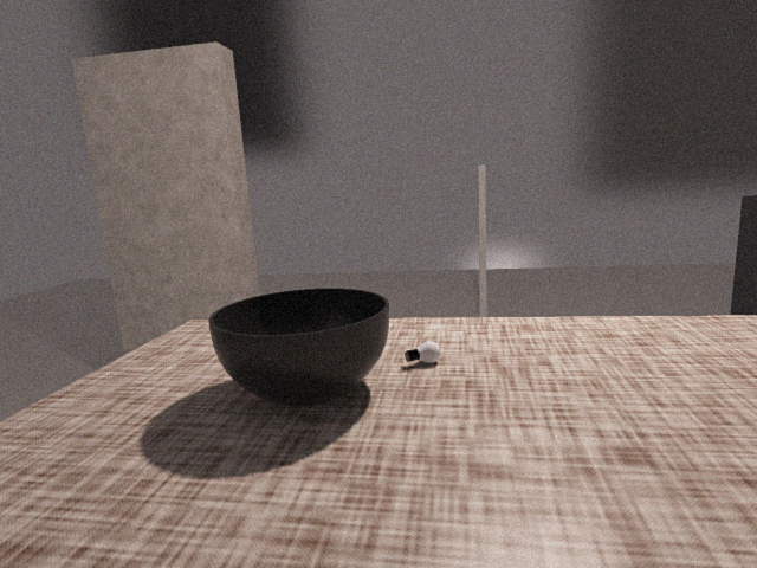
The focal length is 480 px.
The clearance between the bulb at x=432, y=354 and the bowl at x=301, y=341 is 37 mm.
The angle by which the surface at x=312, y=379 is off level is 67 degrees.
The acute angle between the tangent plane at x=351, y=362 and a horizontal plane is 74 degrees.
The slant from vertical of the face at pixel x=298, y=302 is 3 degrees.
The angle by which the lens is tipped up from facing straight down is 78 degrees.
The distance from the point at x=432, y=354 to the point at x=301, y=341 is 173 mm.
